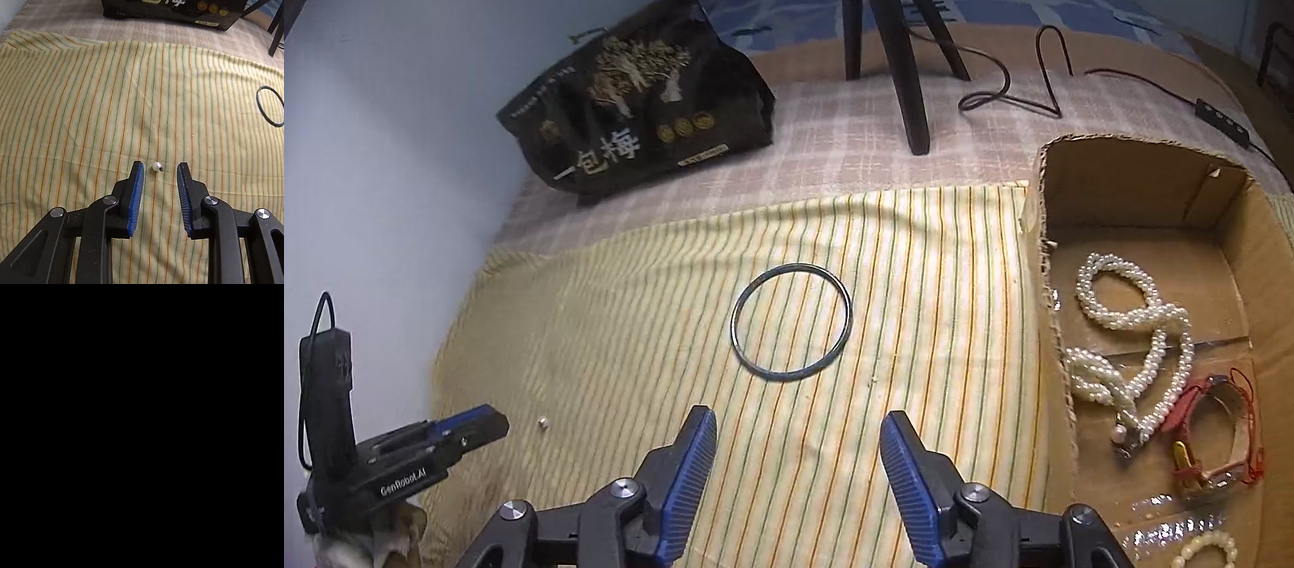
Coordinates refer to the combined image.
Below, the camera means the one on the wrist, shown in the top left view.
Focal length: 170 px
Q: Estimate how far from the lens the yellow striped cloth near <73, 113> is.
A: 172 mm
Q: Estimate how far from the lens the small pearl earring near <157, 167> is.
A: 168 mm
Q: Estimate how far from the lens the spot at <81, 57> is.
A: 190 mm
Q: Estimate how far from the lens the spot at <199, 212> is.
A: 71 mm
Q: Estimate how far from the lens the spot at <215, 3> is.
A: 194 mm
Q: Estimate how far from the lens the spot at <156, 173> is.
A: 168 mm
